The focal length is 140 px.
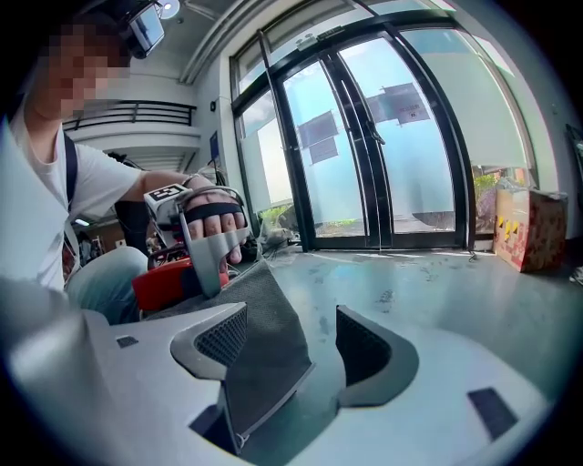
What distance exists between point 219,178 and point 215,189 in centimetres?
205.6

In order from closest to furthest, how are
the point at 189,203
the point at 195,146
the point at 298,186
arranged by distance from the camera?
1. the point at 189,203
2. the point at 298,186
3. the point at 195,146

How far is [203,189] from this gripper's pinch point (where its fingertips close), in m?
0.18

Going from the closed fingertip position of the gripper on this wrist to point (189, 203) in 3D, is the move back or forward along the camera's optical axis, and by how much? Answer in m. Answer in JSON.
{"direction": "forward", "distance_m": 0.054}

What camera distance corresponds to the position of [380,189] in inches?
41.43

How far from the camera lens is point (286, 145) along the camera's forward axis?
1.48 metres

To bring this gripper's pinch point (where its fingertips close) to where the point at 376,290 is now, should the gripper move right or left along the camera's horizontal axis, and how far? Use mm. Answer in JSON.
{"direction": "right", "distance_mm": 500}

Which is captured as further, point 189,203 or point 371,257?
point 371,257

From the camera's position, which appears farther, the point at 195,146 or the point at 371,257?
the point at 195,146

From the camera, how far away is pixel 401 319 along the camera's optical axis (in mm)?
444

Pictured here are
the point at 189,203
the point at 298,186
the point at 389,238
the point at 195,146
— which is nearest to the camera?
the point at 189,203

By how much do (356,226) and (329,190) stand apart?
472 mm

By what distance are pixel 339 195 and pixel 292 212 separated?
0.67m

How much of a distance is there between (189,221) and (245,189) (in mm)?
2241

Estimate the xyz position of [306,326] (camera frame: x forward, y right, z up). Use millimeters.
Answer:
(584, 74, -430)

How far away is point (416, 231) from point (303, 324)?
1.18 m

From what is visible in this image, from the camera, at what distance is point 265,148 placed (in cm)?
176.1

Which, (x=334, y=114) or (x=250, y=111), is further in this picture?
(x=250, y=111)

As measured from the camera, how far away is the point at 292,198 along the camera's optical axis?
1.64 meters

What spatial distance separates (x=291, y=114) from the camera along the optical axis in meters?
1.37

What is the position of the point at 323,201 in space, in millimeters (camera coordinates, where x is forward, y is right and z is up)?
(1472, 365, 384)

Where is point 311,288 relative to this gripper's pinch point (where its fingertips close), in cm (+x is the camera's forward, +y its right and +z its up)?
(78.8, 15.0, -30.1)

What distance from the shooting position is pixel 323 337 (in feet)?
1.64

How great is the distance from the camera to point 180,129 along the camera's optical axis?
6.079 ft

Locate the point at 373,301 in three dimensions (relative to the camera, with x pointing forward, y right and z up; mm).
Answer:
(618, 431, -344)

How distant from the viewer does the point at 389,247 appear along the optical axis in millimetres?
1116

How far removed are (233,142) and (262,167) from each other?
29.39 inches
